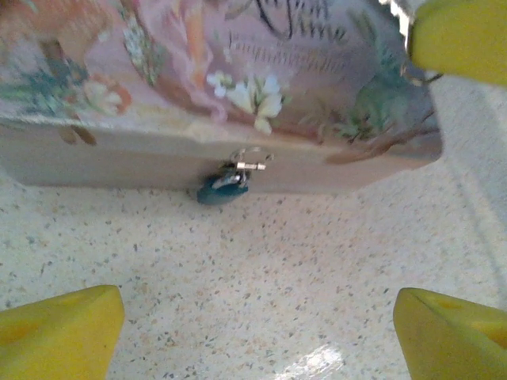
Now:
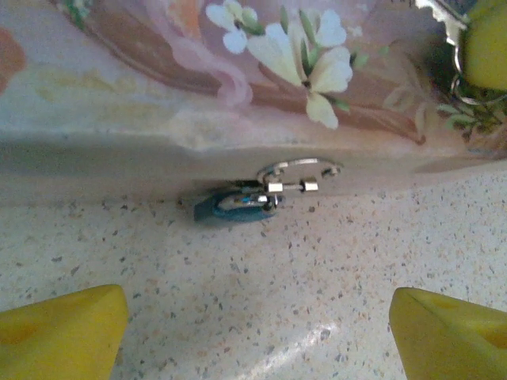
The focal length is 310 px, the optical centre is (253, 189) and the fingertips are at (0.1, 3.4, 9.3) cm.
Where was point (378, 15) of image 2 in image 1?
[299, 76]
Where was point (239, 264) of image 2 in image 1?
[227, 235]
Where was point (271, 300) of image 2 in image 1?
[249, 262]
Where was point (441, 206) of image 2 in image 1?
[382, 206]
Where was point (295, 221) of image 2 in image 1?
[268, 209]
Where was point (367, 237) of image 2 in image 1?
[321, 224]
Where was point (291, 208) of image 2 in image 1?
[265, 200]
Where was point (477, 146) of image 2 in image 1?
[356, 147]
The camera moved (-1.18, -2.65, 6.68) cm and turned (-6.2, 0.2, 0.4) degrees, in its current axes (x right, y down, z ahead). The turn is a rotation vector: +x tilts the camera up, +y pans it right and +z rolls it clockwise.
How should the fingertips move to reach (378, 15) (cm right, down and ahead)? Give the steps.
In image 1: (299, 76)
Lens distortion: small
Without the rotation = (299, 76) rotated by (6.2, -0.2, -0.4) degrees = (299, 36)
Disparity in x = 299 - 378 = -79 px
Pixels from centre = 299 - 253 = 46 px
Depth = (focal length * move right - pixels from centre * move ahead) / disparity = (310 * (-1.18) - 46 * 6.68) / (-79) = (-365.8 - 307.28) / (-79) = -673.08 / (-79) = 8.5 cm
Right of the camera = (x - centre x) * depth / focal length = (378 - 253) * 8.5 / 310 = 3.4 cm
Down from the camera = (y - centre y) * depth / focal length = (15 - 189) * 8.5 / 310 = -4.8 cm
From the fingertips = (right, down, depth) - fingertips = (3.4, -4.8, 8.5) - (0.1, 3.4, 9.3) = (3.3, -8.2, -0.8) cm
Between the fingers? no
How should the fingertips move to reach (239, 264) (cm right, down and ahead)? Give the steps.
In image 1: (227, 235)
Lens distortion: small
Without the rotation = (227, 235) rotated by (6.2, -0.2, -0.4) degrees = (226, 201)
Disparity in y = 201 - 264 = -63 px
Pixels from centre = 201 - 189 = 12 px
Depth = (focal length * move down - pixels from centre * move ahead) / disparity = (310 * (-2.65) - 12 * 6.68) / (-63) = (-821.5 - 80.16) / (-63) = -901.66 / (-63) = 14.3 cm
Right of the camera = (x - centre x) * depth / focal length = (239 - 253) * 14.3 / 310 = -0.6 cm
Down from the camera = (y - centre y) * depth / focal length = (264 - 189) * 14.3 / 310 = 3.5 cm
From the fingertips = (right, down, depth) - fingertips = (-0.6, 3.5, 14.3) - (0.1, 3.4, 9.3) = (-0.7, 0.1, 5.0) cm
Between the fingers? no
